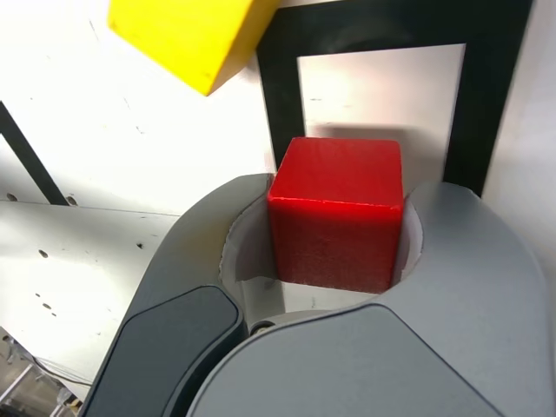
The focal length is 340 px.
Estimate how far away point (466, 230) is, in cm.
8.0
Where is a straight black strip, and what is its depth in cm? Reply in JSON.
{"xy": [50, 195], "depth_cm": 25.2}
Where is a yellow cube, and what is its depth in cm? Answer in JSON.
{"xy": [203, 41], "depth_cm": 10.6}
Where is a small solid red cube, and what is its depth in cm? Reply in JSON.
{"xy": [336, 195], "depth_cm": 10.1}
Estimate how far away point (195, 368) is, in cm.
6.0
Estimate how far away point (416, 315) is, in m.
0.060
